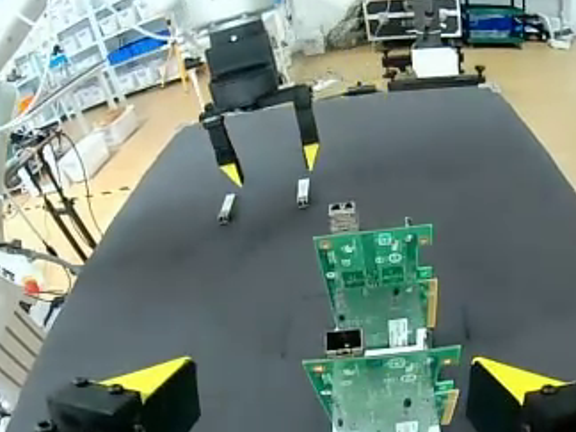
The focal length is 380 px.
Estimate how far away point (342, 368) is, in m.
0.147
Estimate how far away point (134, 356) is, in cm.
33.0
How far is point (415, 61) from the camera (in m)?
2.179
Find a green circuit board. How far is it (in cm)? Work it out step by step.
Pixel: (379, 285)
Endpoints: (327, 294), (437, 282)
Apparent size = √((437 - 327)² + (294 - 282)²) = 111 px
Real size ≈ 6.7 cm
Depth = focal length × real size / apparent size = 380 × 6.7 / 111 = 22.9 cm
